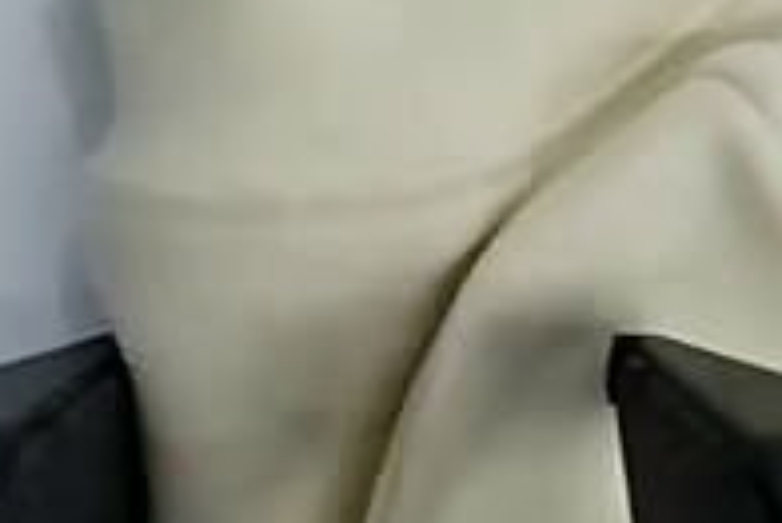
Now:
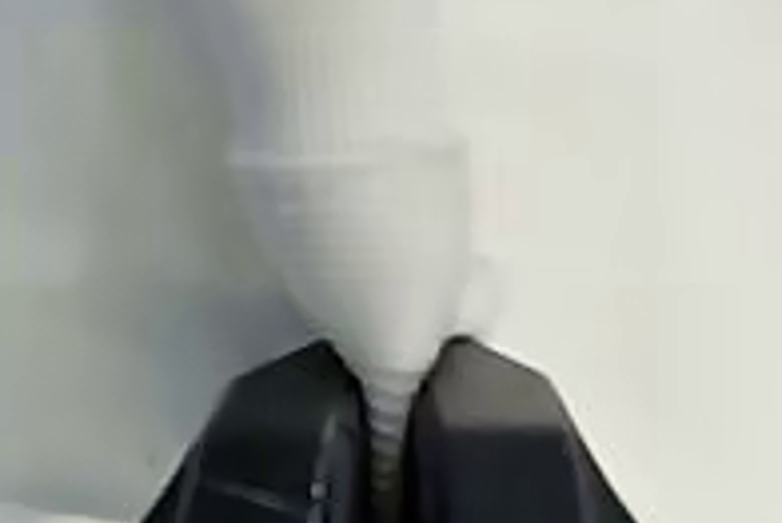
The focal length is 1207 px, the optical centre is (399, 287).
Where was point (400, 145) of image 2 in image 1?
moved
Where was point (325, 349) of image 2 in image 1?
on the gripper
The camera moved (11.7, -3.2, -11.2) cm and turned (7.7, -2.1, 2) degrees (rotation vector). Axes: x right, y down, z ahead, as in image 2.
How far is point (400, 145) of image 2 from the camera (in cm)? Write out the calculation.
Same point in image 1: it moved, so can't triangulate
Estimated depth: about 8.4 cm
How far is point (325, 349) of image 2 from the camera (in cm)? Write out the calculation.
Same point in image 1: it moves with the camera, so can't triangulate
Estimated depth: about 8.4 cm
